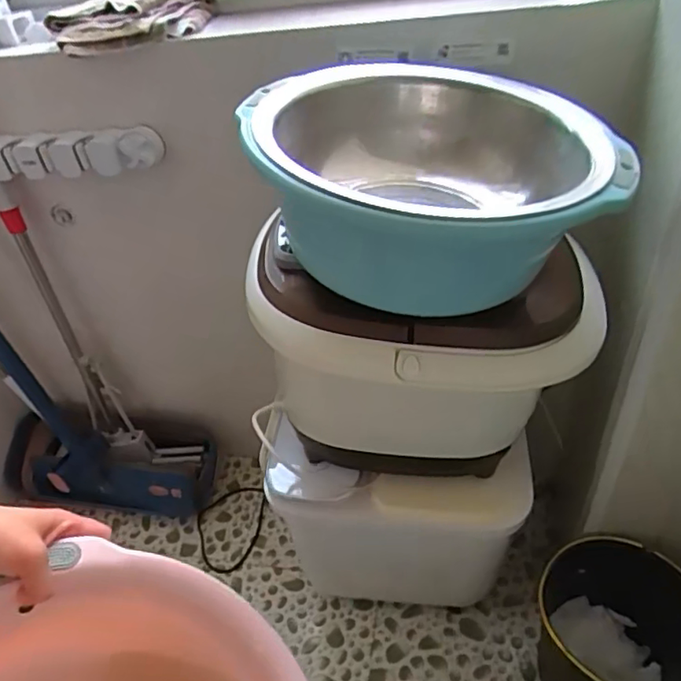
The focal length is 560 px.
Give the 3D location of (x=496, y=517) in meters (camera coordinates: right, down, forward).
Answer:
(0.214, 0.243, 0.770)

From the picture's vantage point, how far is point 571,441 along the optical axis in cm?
105.2

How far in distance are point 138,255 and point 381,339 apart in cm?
61.3

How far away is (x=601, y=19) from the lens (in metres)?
0.671

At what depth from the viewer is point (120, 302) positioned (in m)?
1.103

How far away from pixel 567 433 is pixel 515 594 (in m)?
0.313

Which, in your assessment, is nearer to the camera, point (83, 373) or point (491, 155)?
point (491, 155)

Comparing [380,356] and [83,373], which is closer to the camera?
[380,356]

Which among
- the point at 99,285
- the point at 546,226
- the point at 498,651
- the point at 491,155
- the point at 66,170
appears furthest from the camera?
the point at 99,285

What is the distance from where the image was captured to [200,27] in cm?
75.4

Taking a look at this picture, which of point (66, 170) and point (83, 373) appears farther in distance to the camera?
point (83, 373)

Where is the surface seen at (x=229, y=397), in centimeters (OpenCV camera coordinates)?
(-24.6, 12.6, 123.9)

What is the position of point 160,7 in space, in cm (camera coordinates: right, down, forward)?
(-23.7, -43.8, 73.9)

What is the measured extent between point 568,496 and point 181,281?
842 millimetres

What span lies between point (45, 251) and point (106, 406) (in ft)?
1.165

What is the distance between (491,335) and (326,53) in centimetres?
45.2

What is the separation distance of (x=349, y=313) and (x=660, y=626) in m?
0.777

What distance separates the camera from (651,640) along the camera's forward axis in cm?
90.6

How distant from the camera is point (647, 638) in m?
0.910

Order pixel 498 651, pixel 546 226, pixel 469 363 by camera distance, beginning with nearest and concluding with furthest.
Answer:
pixel 546 226 → pixel 469 363 → pixel 498 651

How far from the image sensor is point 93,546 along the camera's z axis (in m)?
0.453

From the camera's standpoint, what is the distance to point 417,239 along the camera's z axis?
0.443 m

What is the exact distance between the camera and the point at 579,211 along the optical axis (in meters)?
0.458
